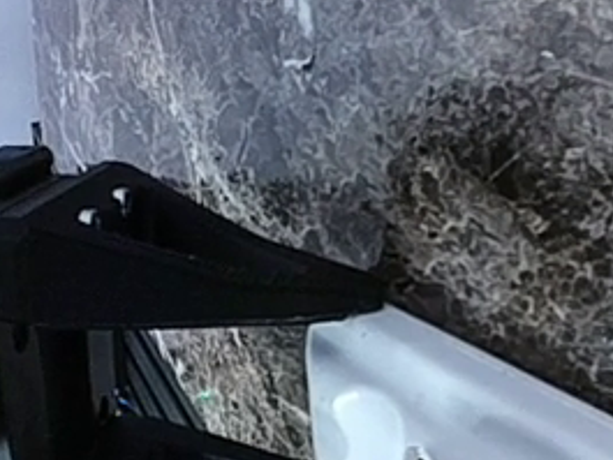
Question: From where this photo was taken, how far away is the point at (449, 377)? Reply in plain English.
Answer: Maybe 13.2 cm.

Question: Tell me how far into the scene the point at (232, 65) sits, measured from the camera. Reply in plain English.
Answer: Roughly 23.2 cm.

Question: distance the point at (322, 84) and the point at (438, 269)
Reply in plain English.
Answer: ~5.6 cm

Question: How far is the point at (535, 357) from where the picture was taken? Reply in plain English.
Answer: Approximately 13.2 cm.

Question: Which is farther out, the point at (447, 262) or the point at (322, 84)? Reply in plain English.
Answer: the point at (322, 84)

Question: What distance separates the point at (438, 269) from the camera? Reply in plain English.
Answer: Estimated at 15.4 cm.

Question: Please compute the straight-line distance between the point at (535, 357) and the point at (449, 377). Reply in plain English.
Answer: It's about 1.6 cm.

